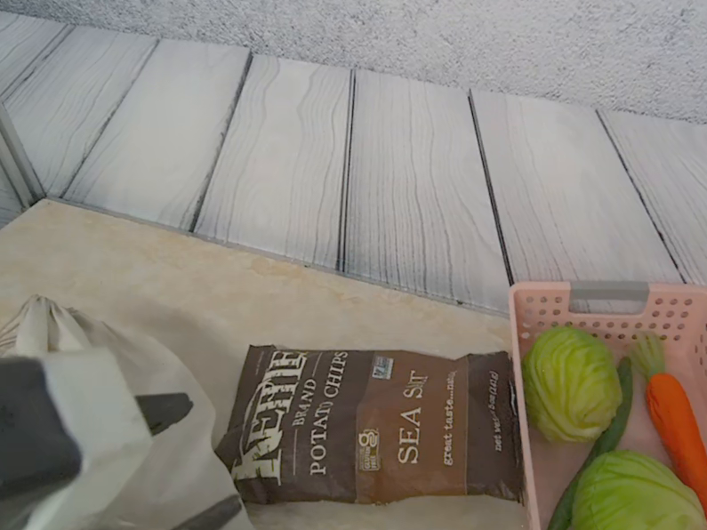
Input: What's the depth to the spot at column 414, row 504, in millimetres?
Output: 516
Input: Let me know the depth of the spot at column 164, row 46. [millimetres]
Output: 1084
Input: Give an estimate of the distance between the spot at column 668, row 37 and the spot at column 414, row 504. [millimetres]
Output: 644
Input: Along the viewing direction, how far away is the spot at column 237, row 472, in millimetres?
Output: 531
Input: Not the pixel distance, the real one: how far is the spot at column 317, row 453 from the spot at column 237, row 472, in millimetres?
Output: 71
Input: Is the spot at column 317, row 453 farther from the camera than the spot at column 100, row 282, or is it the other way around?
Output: spot at column 100, row 282
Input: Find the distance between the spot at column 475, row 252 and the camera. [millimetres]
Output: 692
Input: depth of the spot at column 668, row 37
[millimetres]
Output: 747
